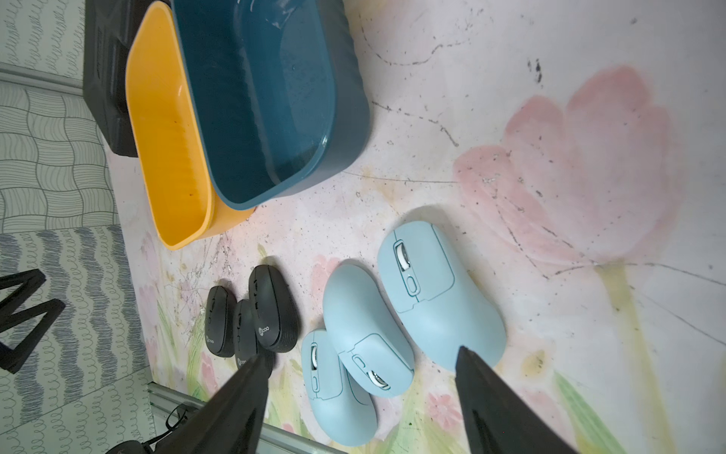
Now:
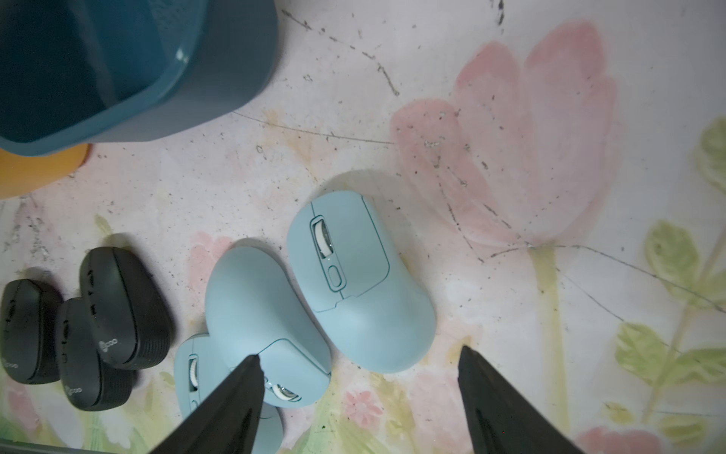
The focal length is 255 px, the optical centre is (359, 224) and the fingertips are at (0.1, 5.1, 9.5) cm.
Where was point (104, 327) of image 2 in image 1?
[262, 318]
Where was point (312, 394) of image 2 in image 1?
[399, 386]
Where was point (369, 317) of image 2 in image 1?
[442, 320]
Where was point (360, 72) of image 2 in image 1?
[427, 133]
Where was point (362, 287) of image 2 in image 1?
[432, 293]
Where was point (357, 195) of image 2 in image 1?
[427, 223]
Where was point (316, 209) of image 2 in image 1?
[397, 235]
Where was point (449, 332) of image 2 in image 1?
[521, 345]
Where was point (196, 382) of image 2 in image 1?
[316, 363]
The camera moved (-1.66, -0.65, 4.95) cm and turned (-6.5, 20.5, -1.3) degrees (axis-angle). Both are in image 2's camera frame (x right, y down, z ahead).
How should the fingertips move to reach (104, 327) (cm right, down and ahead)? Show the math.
In image 1: (262, 318)
Lens distortion: small
With the camera's turn undone = (262, 318) rotated by (6.5, -20.5, 1.3) degrees = (139, 300)
Disparity in x = 139 - 104 = 35 px
Pixels from centre = 139 - 359 = -220 px
Depth = (focal length · move right - pixels from centre · move ahead) / disparity = (255 · (-1.66) - (-220) · 4.95) / 35 = (-423.3 - (-1089)) / 35 = 665.7 / 35 = 19.0 cm
Right of the camera ≈ -19.1 cm
Down from the camera ≈ 7.2 cm
From the fingertips = (right, down, depth) - fingertips = (-19.1, 7.2, 19.0) - (0.1, 5.1, 9.5) = (-19.2, 2.1, 9.5) cm
Between the fingers? no
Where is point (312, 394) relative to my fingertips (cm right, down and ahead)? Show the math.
In image 1: (399, 386)
Lens distortion: small
With the camera's turn undone = (399, 386) rotated by (6.5, -20.5, 1.3) degrees = (304, 349)
Disparity in y = 349 - 394 = -45 px
Pixels from centre = 349 - 224 = 125 px
Depth = (focal length · move down - pixels from centre · move ahead) / disparity = (255 · (-0.65) - 125 · 4.95) / (-45) = (-165.75 - 618.75) / (-45) = -784.5 / (-45) = 17.4 cm
Right of the camera ≈ -3.2 cm
Down from the camera ≈ 10.9 cm
From the fingertips = (right, down, depth) - fingertips = (-3.2, 10.9, 17.4) - (0.1, 5.1, 9.5) = (-3.3, 5.8, 7.9) cm
Between the fingers? no
